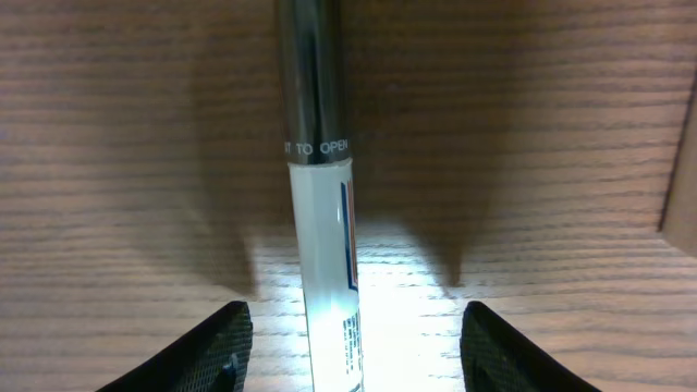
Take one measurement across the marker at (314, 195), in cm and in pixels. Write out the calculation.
Actual size ≈ 1.4 cm
Edges: (293, 197), (352, 193)
Size in the image = sqrt((352 - 293)^2 + (197 - 193)^2) = 59 px
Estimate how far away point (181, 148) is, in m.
0.089
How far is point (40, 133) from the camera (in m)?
0.087
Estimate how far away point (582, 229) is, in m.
0.099
